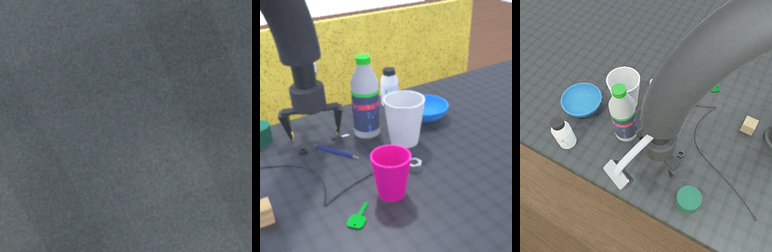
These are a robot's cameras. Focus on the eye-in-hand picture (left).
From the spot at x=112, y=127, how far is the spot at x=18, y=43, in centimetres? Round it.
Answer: 2
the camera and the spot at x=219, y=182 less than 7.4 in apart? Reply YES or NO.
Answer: YES.
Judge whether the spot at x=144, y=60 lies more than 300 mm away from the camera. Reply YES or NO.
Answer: NO.
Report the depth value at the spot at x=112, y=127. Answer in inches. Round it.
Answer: 5
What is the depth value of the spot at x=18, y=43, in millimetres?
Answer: 116
